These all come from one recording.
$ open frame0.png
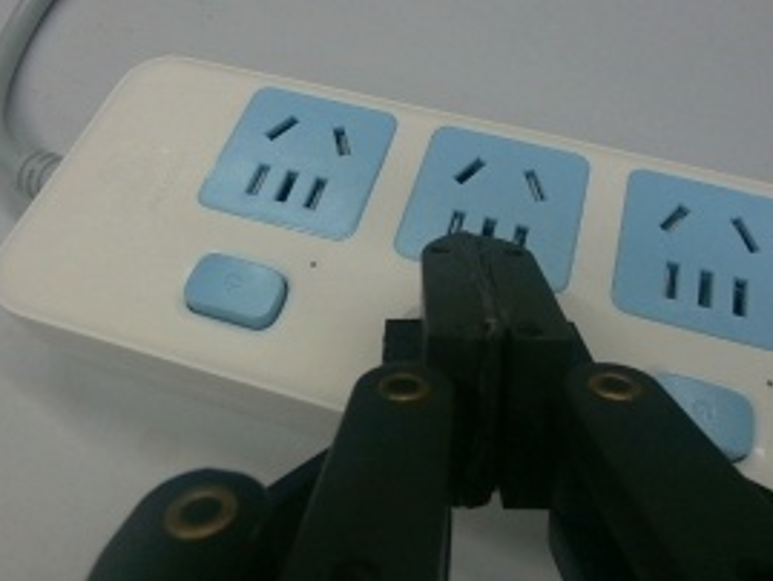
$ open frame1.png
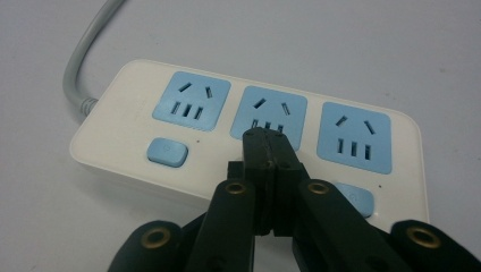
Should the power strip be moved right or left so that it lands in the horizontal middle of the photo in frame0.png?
right

